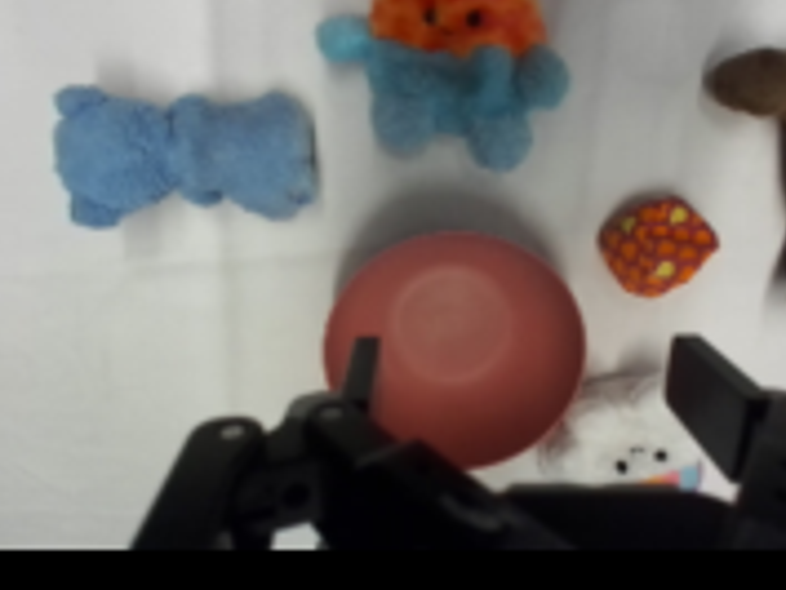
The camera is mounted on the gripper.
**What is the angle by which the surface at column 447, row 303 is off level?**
1 degree.

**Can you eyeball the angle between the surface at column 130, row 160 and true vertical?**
57 degrees.

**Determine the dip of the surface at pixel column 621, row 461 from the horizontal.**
20 degrees.

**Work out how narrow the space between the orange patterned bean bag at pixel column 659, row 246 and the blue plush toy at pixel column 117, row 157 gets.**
20 cm.

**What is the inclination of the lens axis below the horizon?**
71 degrees.

